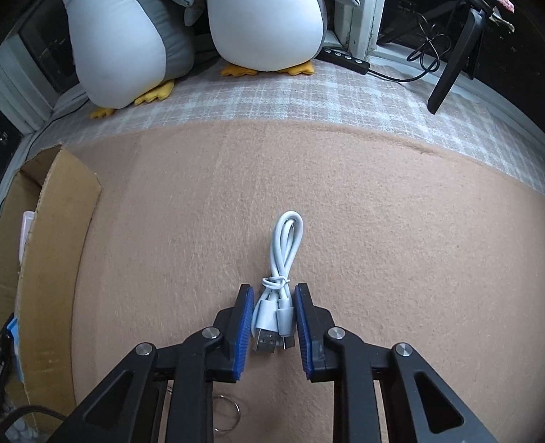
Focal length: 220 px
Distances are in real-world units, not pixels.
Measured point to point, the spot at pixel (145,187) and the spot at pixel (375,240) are 17.9 cm apart.
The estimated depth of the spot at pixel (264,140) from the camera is 16.8 cm.
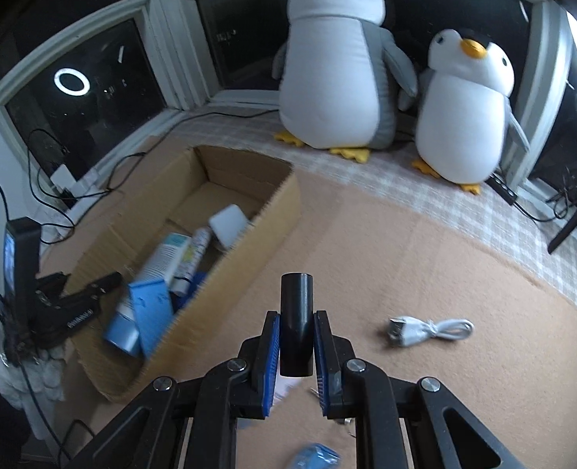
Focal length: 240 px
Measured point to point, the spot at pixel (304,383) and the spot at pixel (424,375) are 10.0 cm apart.
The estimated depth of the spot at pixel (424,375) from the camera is 15.0 cm.
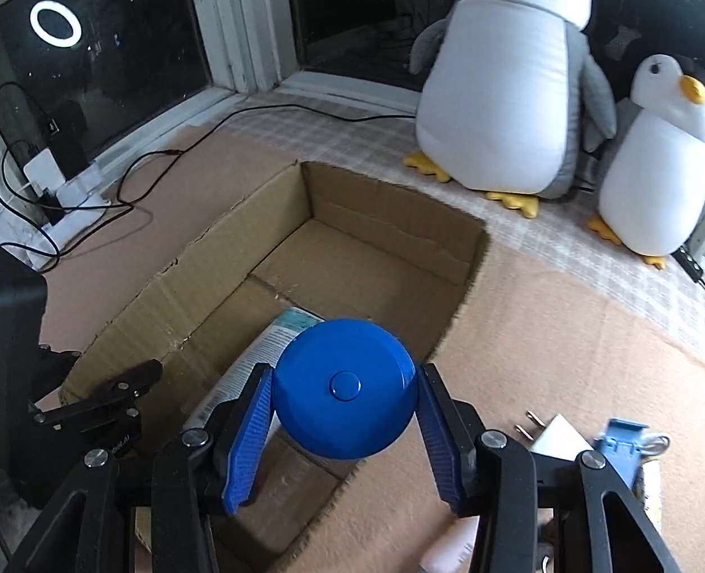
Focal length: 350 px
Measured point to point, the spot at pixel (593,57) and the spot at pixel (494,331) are 27.0 cm apart.
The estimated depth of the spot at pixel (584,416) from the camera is 19.2 cm.
